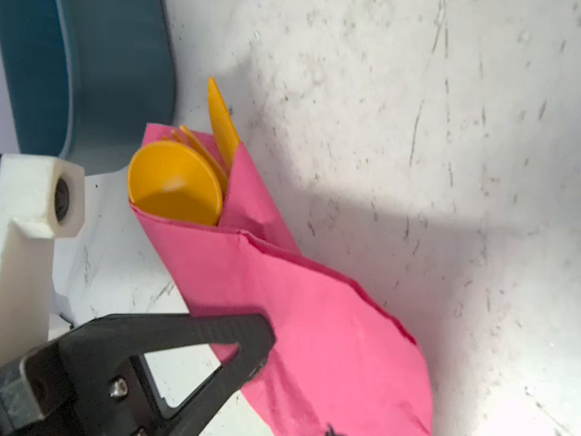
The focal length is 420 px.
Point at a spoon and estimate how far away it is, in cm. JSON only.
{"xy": [174, 183], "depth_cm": 18.4}
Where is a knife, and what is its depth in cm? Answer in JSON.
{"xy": [224, 124], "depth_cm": 19.8}
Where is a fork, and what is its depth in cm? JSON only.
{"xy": [190, 136], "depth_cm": 18.4}
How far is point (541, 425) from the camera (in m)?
0.133
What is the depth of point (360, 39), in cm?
16.5
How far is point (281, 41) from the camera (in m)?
0.197
